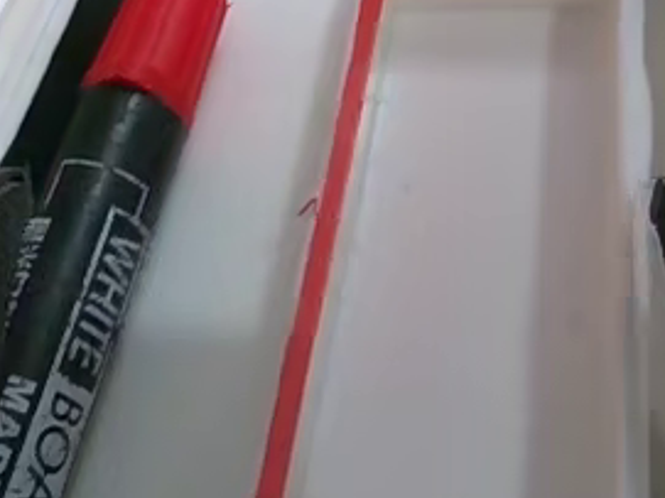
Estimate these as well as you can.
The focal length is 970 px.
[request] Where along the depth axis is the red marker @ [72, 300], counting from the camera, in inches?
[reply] The camera is 4.8in from the red marker @ [72, 300].
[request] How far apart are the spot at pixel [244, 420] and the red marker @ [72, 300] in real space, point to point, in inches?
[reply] 1.0in or so.
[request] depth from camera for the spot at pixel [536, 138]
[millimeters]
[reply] Depth: 138mm.
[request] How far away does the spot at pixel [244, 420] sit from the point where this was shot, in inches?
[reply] That's 4.9in.
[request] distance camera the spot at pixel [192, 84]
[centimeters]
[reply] Looks like 14.5cm.
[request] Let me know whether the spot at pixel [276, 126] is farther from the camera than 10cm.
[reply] yes
